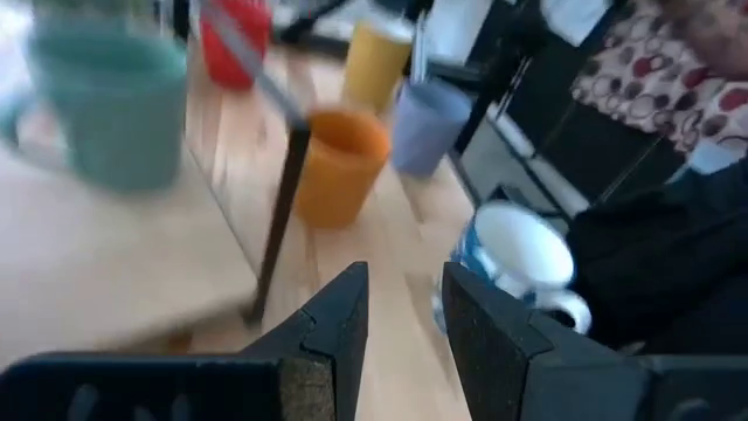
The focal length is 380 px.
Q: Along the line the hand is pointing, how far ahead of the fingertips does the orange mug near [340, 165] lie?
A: Around 21.8 centimetres to go.
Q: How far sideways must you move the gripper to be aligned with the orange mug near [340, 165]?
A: Roughly 4.1 centimetres to the left for the orange mug near [340, 165].
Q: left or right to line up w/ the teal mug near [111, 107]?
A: Left!
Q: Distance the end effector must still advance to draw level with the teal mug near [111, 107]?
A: About 13.8 centimetres.
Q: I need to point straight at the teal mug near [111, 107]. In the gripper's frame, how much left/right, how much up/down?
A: The sideways and vertical offset from the gripper's axis to the teal mug near [111, 107] is 17.1 centimetres to the left and 3.9 centimetres up.
